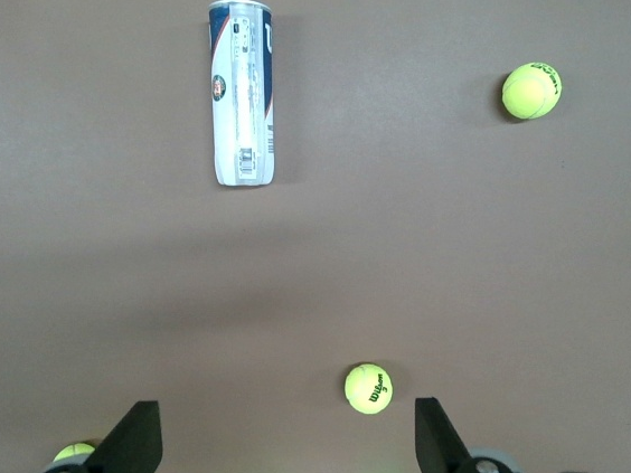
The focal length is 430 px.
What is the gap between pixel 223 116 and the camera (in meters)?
0.521

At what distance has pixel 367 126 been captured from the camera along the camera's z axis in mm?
586

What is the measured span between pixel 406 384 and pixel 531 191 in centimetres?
33.5

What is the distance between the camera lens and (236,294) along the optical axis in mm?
631

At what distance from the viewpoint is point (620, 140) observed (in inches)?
23.05

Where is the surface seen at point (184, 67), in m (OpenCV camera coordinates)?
(-0.174, -0.223, 0.575)

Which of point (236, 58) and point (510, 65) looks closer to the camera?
point (236, 58)

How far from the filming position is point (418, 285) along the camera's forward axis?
62.6 centimetres

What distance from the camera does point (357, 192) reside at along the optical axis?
1.977 feet

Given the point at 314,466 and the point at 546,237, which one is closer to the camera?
the point at 546,237

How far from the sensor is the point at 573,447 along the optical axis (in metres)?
0.673

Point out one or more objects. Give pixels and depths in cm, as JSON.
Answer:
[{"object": "can", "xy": [242, 92], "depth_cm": 51.1}]

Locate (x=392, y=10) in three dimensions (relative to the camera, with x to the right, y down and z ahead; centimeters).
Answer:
(9.8, -29.0, 55.9)

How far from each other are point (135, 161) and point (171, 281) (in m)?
0.175

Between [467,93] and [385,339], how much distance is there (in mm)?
363

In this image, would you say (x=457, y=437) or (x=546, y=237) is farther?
(x=546, y=237)

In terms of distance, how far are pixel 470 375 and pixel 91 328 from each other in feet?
1.894

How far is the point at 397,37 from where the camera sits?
1.854 feet
